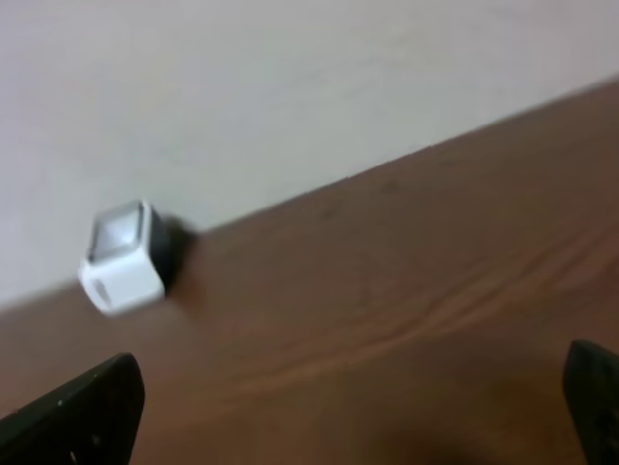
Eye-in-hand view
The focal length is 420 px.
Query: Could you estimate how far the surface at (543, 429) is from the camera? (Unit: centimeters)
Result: 22.6
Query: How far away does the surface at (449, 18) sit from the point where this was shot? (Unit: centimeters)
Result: 52.8
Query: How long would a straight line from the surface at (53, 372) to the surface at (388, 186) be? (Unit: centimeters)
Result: 44.6
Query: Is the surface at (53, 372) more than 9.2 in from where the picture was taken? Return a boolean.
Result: True
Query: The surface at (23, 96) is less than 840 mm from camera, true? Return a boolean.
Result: True
